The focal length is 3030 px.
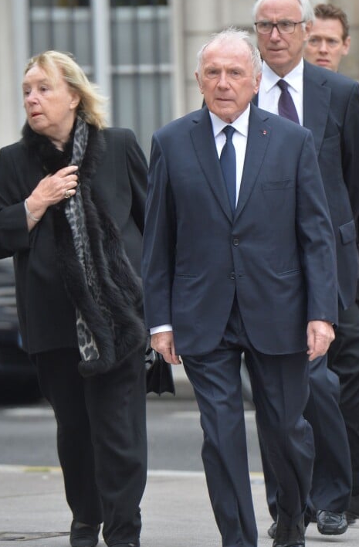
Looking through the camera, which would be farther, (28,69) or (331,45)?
(331,45)

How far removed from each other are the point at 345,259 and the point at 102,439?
53.2 inches

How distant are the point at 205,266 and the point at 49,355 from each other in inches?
63.8

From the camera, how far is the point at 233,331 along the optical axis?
32.1ft

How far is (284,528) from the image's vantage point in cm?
1008

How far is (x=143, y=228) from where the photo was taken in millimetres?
11620

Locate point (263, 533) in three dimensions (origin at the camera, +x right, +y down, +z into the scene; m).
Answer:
(0.34, 1.04, 12.10)

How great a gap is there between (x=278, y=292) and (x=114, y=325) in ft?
4.46

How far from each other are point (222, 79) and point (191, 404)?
13.0m

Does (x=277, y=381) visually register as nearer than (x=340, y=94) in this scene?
Yes

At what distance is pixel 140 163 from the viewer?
452 inches

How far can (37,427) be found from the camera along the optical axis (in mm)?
20472

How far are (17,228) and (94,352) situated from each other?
1.97 feet

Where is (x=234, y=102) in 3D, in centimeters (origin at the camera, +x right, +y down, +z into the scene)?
(18, -56, 988)

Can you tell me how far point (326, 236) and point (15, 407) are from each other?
1335 centimetres

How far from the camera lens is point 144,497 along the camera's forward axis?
14437 millimetres

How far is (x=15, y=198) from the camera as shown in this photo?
37.4ft

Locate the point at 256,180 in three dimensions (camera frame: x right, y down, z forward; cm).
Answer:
(25, -30, 975)

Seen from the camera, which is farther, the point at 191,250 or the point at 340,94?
the point at 340,94

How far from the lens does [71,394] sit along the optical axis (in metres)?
11.3

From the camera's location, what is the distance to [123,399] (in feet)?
36.3
